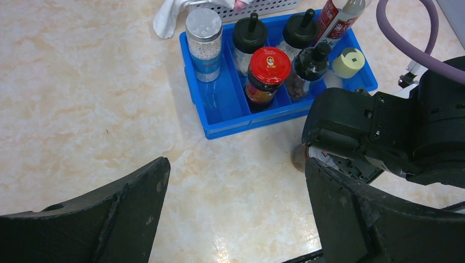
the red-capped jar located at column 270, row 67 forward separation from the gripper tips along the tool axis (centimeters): 23.8
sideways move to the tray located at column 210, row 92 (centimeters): left: 5.4
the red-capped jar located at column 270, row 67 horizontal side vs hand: right
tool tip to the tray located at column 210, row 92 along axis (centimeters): 30.4
